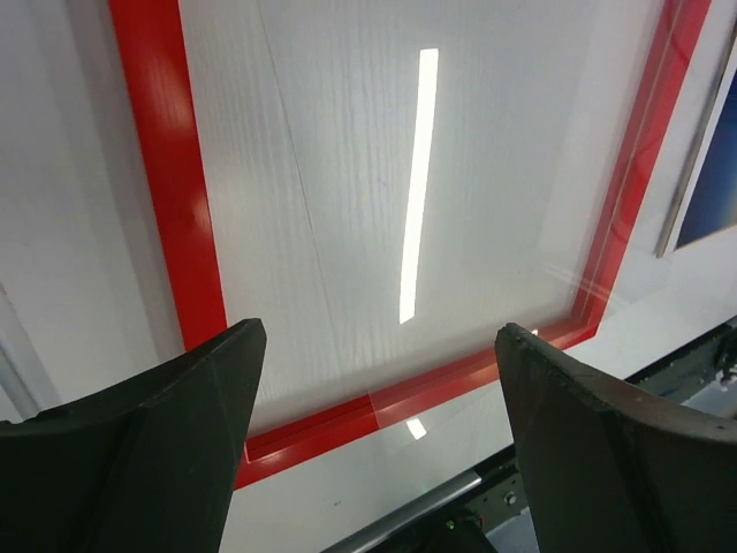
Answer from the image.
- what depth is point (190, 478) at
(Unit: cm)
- 9.5 centimetres.
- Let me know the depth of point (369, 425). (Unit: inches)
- 12.1 inches.
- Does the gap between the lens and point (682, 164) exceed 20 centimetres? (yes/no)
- Yes.
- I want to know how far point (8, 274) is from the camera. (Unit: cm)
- 17.2 centimetres.
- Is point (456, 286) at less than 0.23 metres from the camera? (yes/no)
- No.
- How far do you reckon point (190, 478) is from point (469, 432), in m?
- 0.355 metres.
